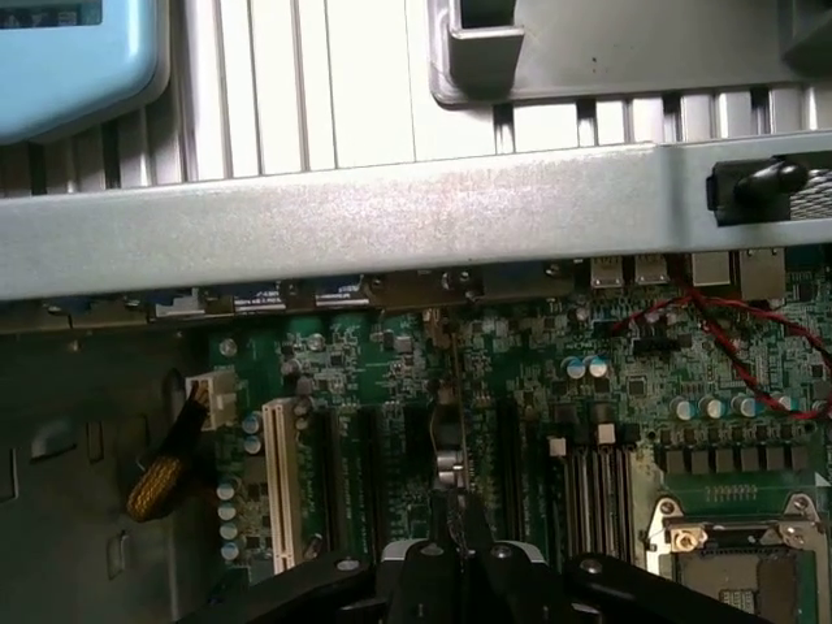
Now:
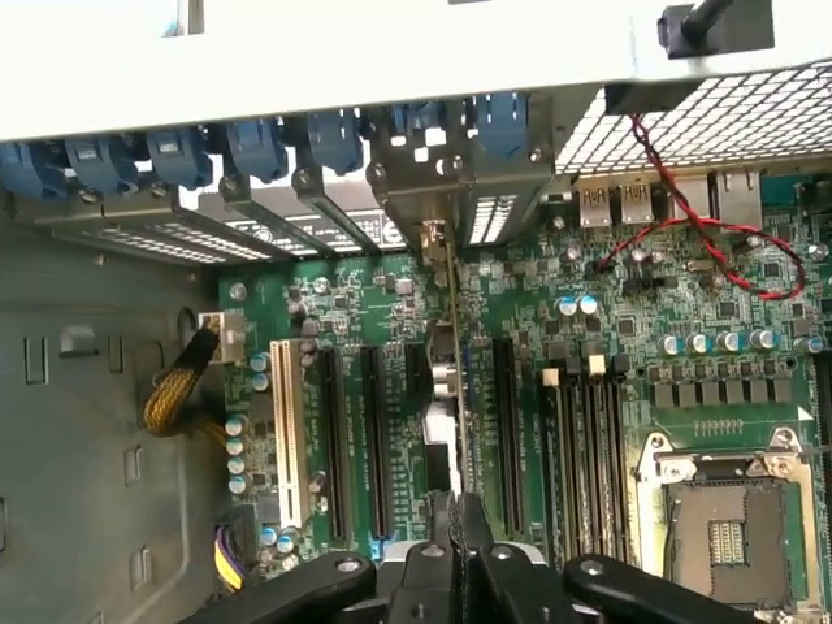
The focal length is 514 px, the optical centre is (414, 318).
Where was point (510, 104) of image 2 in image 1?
hidden
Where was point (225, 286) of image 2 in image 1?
[215, 342]
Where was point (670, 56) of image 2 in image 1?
[719, 223]
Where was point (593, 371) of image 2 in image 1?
[602, 440]
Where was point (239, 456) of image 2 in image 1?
[232, 522]
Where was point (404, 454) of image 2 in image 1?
[404, 517]
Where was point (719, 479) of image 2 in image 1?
[731, 547]
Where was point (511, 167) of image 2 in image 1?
[524, 281]
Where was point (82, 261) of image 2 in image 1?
[53, 352]
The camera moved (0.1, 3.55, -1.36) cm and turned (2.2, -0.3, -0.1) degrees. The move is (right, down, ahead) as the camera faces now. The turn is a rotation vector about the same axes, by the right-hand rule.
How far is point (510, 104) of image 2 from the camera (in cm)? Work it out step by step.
Same point in image 1: hidden, so can't triangulate
Depth by eye ≈ 11.7 cm
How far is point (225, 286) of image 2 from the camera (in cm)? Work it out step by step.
Same point in image 1: (215, 342)
Lens distortion: small
Corrected for the turn = (215, 342) rotated by (-2.2, 0.3, 0.1) degrees = (218, 361)
Parallax in y = 361 − 286 = 75 px
Pixels from centre = 361 − 318 = 43 px
Depth = (focal length × move down − pixels from centre × move ahead) ÷ parallax = (514 × 3.55 − 43 × (-1.36)) ÷ 75 = (1824.7 − (-58.48)) ÷ 75 = 1883.18 ÷ 75 = 25.1 cm
